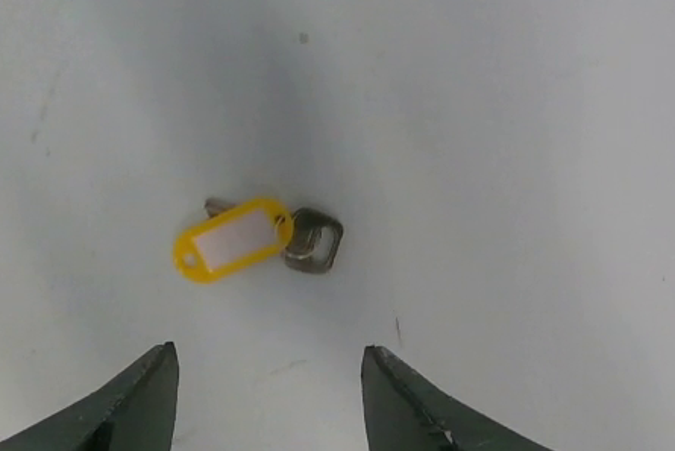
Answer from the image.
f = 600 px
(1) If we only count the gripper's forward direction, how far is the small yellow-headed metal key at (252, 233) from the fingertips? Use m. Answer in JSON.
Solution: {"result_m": 0.081}
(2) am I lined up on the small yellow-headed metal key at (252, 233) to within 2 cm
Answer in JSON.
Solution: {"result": false}
